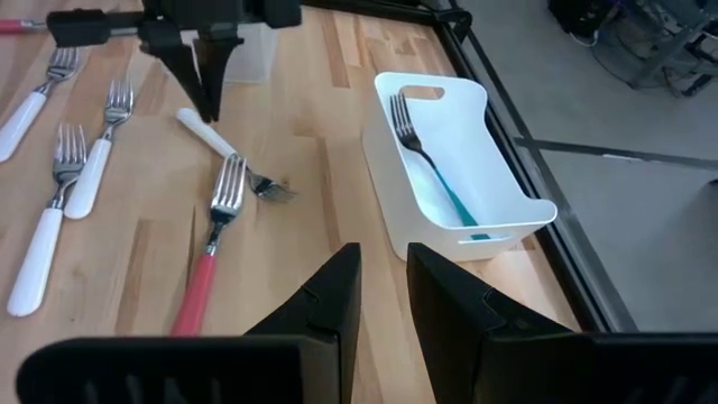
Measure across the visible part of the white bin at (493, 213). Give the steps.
True span ≈ 22.0 cm
Edges: (381, 73), (492, 257)
Apparent span = sqrt((492 - 381)^2 + (257 - 73)^2) = 215 px
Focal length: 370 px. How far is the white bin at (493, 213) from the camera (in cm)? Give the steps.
Depth = focal length * true span / apparent span = 370 * 22.0 / 215 = 37.9 cm
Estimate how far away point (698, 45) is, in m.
2.739
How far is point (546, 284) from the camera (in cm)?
37.3
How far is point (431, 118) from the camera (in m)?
0.441
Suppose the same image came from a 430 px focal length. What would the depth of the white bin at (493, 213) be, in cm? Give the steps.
Depth = focal length * true span / apparent span = 430 * 22.0 / 215 = 44.0 cm
